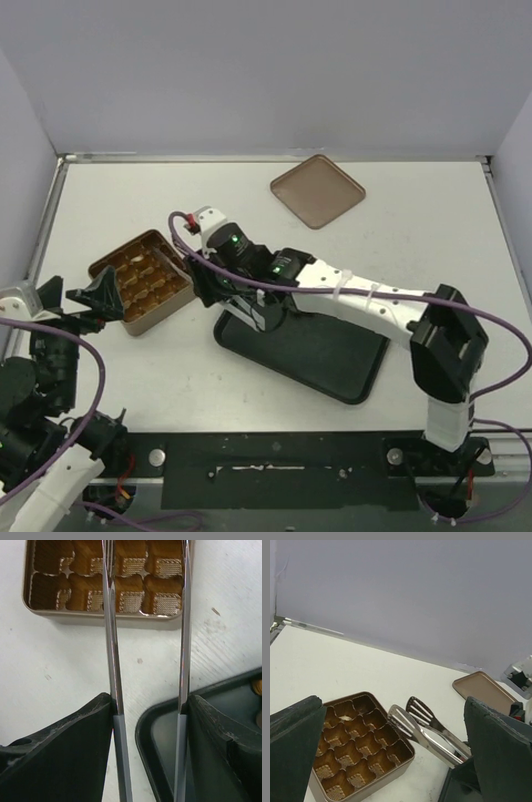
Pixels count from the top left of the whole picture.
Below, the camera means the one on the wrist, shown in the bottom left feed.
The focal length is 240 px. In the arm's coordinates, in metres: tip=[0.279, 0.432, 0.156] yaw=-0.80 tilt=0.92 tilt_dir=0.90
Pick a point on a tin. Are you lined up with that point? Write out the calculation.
Tin: pixel (88, 618)
Going straight down, the gripper lands at: (169, 690)
Offset right in the image ~ -0.085 m
Offset up in the image ~ 0.079 m
Image right, in the arm's axes = (cos(yaw), sin(yaw)) = (cos(-0.80), sin(-0.80)) = (0.697, -0.717)
Image up, in the arm's axes = (-sin(yaw), cos(yaw)) = (0.717, 0.697)
Move = offset right * image right + offset up * image up = -0.085 * (0.697, -0.717) + 0.079 * (0.717, 0.697) = (-0.003, 0.116) m
Target = tip + move = (0.279, 0.432) + (-0.003, 0.116) = (0.276, 0.548) m
Distance to move = sqrt((-0.003)**2 + 0.116**2) = 0.116 m
Lined up (within 0.02 m)? 0.116 >= 0.02, so no
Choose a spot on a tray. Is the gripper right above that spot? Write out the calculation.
Tray: pixel (143, 731)
Going straight down, the gripper lands at: (169, 690)
Offset right in the image ~ -0.029 m
Offset up in the image ~ -0.049 m
Image right, in the arm's axes = (cos(yaw), sin(yaw)) = (cos(-0.80), sin(-0.80)) = (0.697, -0.717)
Image up, in the arm's axes = (-sin(yaw), cos(yaw)) = (0.717, 0.697)
Move = offset right * image right + offset up * image up = -0.029 * (0.697, -0.717) + (-0.049) * (0.717, 0.697) = (-0.055, -0.013) m
Target = tip + move = (0.279, 0.432) + (-0.055, -0.013) = (0.224, 0.419) m
Distance to move = sqrt((-0.055)**2 + (-0.013)**2) = 0.057 m
Lined up (within 0.02 m)? 0.057 >= 0.02, so no
